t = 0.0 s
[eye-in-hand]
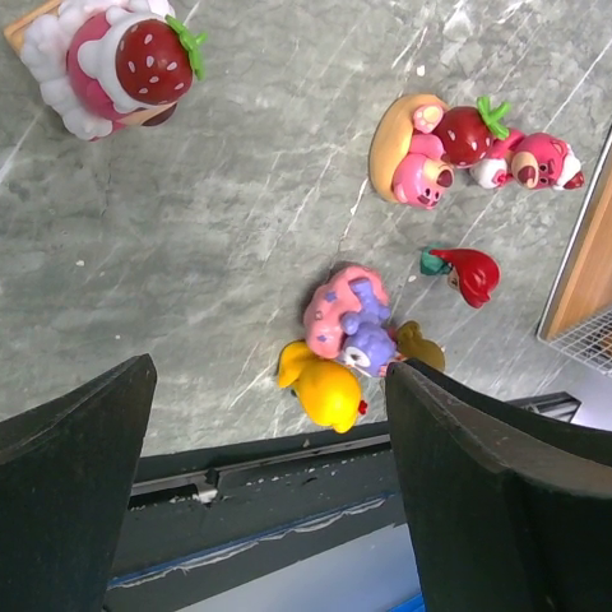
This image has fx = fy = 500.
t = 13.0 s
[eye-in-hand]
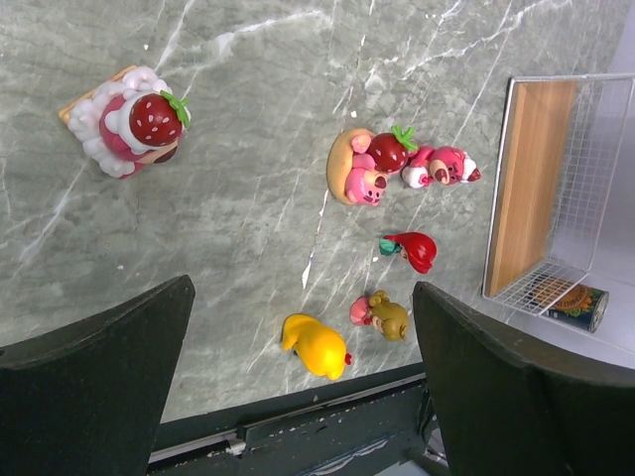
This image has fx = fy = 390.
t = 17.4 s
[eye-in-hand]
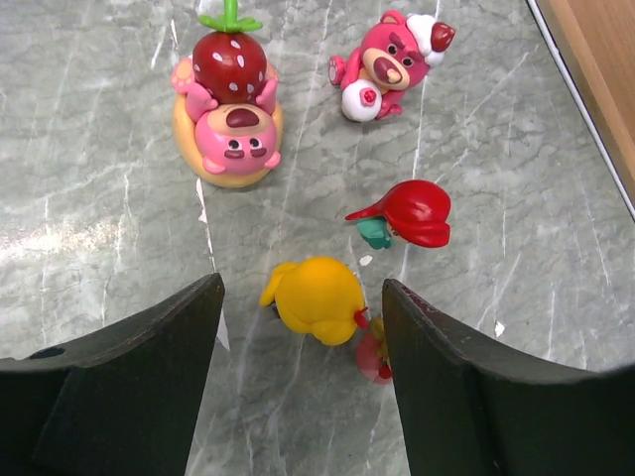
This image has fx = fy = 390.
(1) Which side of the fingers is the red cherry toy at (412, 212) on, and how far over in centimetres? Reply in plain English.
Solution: About 5.1 centimeters right, I think.
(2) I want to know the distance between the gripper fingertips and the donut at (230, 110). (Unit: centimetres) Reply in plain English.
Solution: approx 8.2 centimeters
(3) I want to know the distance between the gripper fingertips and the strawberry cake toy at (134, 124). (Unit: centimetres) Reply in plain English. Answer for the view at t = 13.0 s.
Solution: Estimated at 9.5 centimeters.
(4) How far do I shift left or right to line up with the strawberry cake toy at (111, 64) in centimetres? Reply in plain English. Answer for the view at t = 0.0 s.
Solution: It's 4.3 centimeters left.
